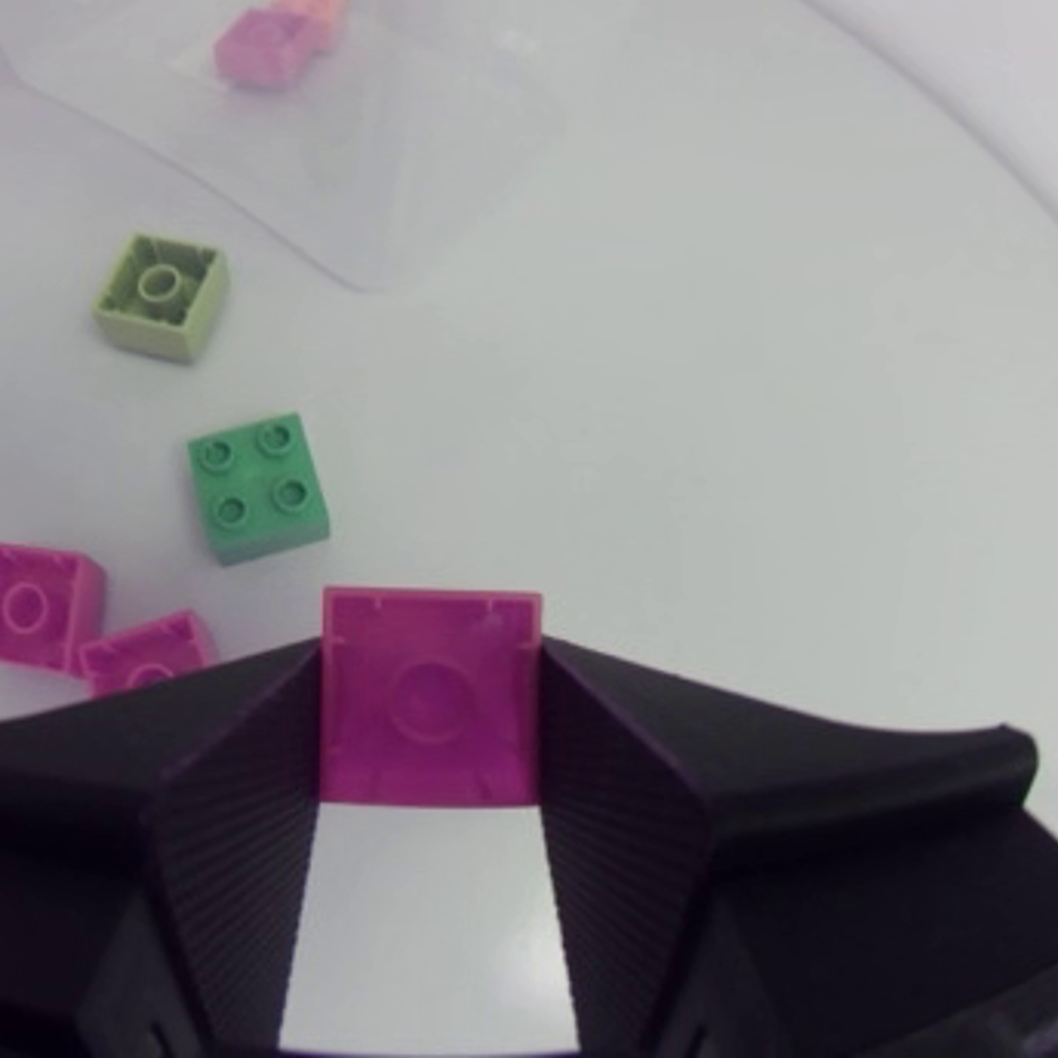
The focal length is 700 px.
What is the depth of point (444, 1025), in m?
0.145
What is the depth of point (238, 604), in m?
0.182
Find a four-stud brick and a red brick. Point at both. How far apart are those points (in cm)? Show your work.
Four-stud brick: pixel (256, 481), depth ≈ 17.6 cm
Red brick: pixel (429, 690), depth ≈ 9.4 cm
Offset in the image plane ≈ 5.3 cm
Depth offset = 17.6 - 9.4 = 8.2 cm
Total distance = √(offset in the image plane² + depth offset²) = √(5.3² + 8.2²) = 9.8 cm
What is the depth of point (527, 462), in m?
0.209
